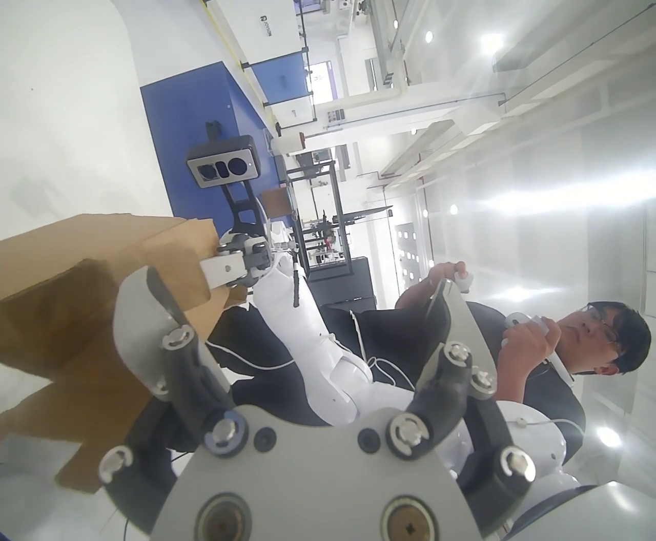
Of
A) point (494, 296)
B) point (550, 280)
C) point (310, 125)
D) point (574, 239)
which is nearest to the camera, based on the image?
point (574, 239)

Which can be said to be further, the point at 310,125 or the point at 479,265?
the point at 310,125

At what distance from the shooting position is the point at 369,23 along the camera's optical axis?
5204 mm

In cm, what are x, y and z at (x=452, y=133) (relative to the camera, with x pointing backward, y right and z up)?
(-560.3, 314.3, 322.3)

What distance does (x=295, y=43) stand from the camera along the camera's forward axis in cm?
368.3

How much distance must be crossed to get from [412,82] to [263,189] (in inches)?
269.70

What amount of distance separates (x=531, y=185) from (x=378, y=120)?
3369 millimetres

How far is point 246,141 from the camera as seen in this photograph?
23.4 cm

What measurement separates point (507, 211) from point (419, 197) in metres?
2.48

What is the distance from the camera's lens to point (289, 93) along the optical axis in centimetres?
480.6

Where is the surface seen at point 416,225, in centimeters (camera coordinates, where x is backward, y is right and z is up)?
(-668.6, 266.8, 124.6)

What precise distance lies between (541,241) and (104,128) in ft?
18.42

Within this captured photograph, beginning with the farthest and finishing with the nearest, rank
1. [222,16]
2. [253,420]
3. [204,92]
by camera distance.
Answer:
1. [222,16]
2. [204,92]
3. [253,420]

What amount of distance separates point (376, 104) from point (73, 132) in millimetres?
6426

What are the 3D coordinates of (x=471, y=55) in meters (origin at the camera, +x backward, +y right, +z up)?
(-4.254, 2.846, 4.031)

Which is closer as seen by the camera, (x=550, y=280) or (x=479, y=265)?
(x=550, y=280)

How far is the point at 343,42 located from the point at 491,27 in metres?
3.06

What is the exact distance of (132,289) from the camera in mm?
90

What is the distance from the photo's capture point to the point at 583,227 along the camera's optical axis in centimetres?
346.9

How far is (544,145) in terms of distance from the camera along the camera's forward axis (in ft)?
12.78

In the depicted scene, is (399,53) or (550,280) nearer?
(550,280)

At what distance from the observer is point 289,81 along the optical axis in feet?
14.63

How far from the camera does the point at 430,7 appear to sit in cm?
425.6
